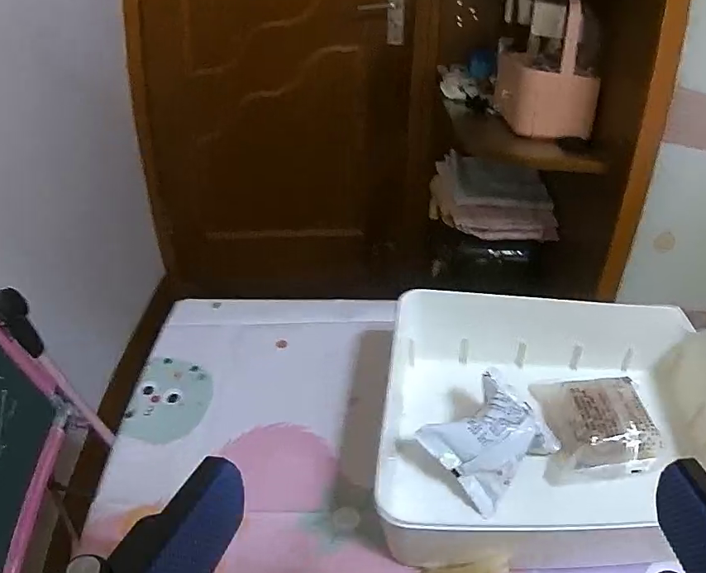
Operator: The crumpled white packet seen at (484,433) and the white tray seen at (579,534): distance? Report lengths in inches.
Robot: 4.5
Operator: How far does the surface at (273,344) lie from the point of view of this shot? Report lengths in inches.
Robot: 22.1
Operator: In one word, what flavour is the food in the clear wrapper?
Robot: Unknown
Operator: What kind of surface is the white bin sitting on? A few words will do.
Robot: A table with a cartoon-patterned cover
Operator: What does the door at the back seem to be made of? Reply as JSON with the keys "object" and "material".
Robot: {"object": "door", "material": "wood"}
Operator: Let me know the depth of the pink basket seen at (546,92). Report lengths in inches.
Robot: 36.4
